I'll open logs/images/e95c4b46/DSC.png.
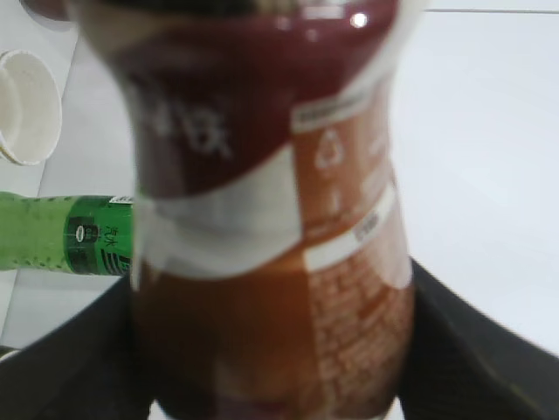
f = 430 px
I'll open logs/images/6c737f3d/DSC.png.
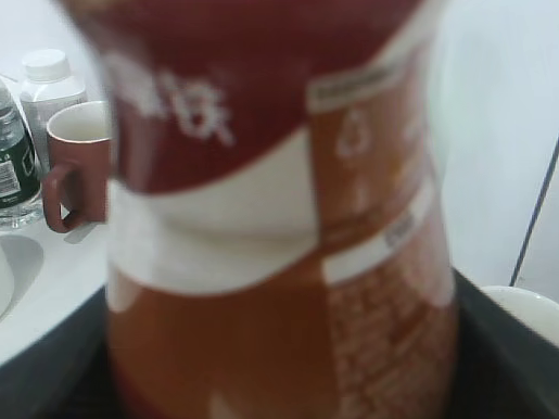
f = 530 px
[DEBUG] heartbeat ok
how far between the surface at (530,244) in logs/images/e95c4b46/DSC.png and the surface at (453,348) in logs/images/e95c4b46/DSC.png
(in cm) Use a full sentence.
The distance of the surface at (530,244) in logs/images/e95c4b46/DSC.png from the surface at (453,348) in logs/images/e95c4b46/DSC.png is about 40.9 centimetres.
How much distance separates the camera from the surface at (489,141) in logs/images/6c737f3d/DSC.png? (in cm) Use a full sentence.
Seen from the camera, the surface at (489,141) in logs/images/6c737f3d/DSC.png lies at a depth of 40.1 centimetres.
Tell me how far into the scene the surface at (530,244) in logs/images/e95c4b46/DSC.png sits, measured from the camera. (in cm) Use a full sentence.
Measured from the camera, the surface at (530,244) in logs/images/e95c4b46/DSC.png is 42.2 centimetres away.
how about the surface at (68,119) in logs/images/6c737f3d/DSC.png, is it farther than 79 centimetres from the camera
Nope
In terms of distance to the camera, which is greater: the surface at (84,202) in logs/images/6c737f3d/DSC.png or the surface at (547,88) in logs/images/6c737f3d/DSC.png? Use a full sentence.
Comparing the surface at (547,88) in logs/images/6c737f3d/DSC.png and the surface at (84,202) in logs/images/6c737f3d/DSC.png, the more distant object is the surface at (84,202) in logs/images/6c737f3d/DSC.png.
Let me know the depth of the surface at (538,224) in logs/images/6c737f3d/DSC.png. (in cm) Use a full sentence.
The camera sees the surface at (538,224) in logs/images/6c737f3d/DSC.png at a depth of 41.4 centimetres.
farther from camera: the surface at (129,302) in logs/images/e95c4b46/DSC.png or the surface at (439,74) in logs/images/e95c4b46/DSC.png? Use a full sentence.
Of the surface at (129,302) in logs/images/e95c4b46/DSC.png and the surface at (439,74) in logs/images/e95c4b46/DSC.png, the one sitting further away is the surface at (439,74) in logs/images/e95c4b46/DSC.png.
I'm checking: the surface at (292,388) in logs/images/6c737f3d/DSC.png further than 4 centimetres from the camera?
Yep
